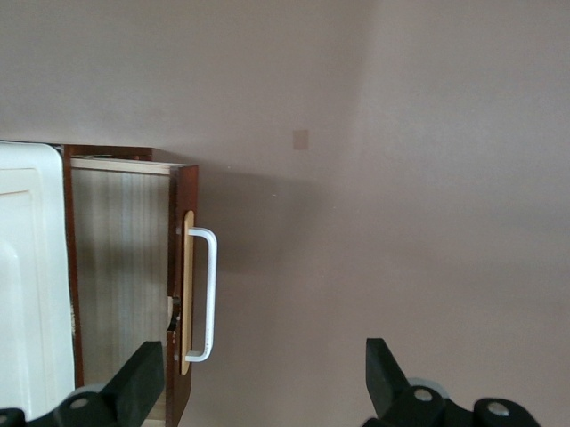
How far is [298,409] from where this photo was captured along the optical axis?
2.039ft

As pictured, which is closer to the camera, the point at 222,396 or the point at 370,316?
the point at 370,316

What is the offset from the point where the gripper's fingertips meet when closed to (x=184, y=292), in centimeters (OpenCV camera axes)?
(-10.7, 3.3, 23.7)

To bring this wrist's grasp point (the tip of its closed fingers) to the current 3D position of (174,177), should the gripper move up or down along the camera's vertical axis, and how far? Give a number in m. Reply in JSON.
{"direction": "up", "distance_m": 0.094}

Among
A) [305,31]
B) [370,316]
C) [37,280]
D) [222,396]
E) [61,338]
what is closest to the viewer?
[37,280]

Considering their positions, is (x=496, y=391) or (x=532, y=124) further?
(x=496, y=391)

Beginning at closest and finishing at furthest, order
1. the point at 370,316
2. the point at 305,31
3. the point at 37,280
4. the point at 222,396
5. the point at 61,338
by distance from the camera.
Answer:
the point at 37,280 → the point at 61,338 → the point at 305,31 → the point at 370,316 → the point at 222,396

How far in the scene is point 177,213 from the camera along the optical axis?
367mm

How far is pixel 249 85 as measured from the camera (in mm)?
514

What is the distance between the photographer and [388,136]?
1.716 feet

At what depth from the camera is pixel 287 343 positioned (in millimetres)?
596

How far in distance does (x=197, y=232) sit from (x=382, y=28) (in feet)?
1.273

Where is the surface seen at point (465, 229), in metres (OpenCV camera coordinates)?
(0.283, 0.018, 0.548)

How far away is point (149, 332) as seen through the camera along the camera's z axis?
42.5 cm

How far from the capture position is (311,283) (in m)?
0.573

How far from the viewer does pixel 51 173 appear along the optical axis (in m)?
0.323

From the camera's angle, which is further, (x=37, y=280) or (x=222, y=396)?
(x=222, y=396)

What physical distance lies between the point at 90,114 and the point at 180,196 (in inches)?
11.21

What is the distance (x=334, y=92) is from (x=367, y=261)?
0.268 metres

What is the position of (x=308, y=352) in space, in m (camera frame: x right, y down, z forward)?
(0.036, 0.233, 0.598)

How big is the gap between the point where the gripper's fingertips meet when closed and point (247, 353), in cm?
47.9

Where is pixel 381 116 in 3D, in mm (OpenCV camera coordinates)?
(141, -154, 517)

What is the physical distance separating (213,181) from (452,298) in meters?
0.437

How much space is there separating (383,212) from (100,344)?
433mm

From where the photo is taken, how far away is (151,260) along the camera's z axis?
407 mm

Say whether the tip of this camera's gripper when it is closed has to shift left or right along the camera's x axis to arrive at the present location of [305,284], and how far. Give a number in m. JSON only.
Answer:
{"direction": "right", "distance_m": 0.042}

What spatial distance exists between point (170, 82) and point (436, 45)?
0.395 m
